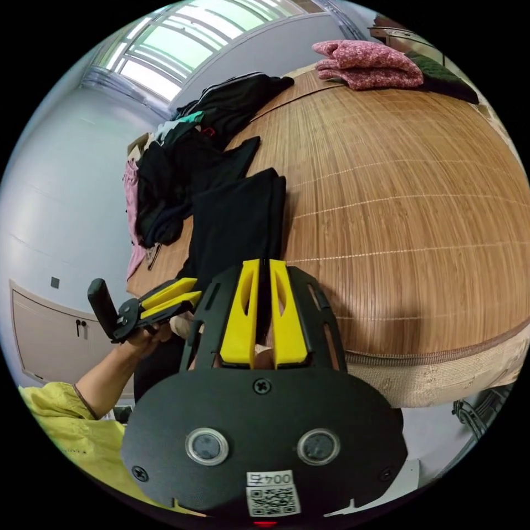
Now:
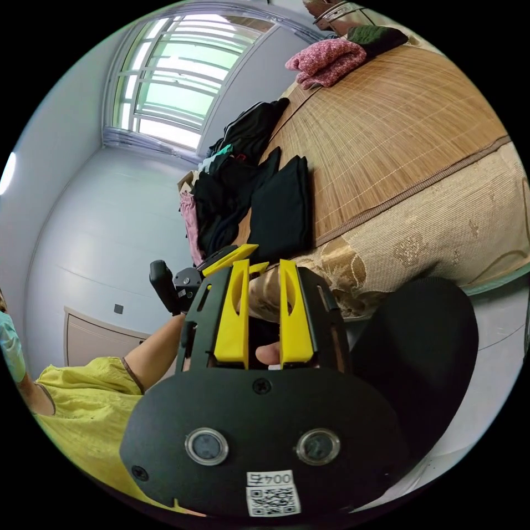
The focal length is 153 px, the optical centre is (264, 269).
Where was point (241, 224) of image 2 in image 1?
[187, 223]
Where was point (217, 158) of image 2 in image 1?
[178, 125]
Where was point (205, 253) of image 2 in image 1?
[144, 239]
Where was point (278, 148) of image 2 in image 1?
[258, 138]
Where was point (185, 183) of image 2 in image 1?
[136, 148]
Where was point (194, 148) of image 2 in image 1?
[169, 100]
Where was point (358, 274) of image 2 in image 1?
hidden
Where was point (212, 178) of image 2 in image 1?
[164, 152]
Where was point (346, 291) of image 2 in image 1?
hidden
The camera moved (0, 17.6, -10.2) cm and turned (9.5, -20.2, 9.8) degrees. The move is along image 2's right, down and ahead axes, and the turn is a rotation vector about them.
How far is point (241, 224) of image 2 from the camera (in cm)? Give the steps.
Same point in image 1: (187, 223)
Lens distortion: too large to triangulate
Estimated depth ~ 71.6 cm
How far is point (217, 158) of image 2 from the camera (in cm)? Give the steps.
Same point in image 1: (178, 125)
Lens distortion: too large to triangulate
Estimated depth ~ 75.7 cm
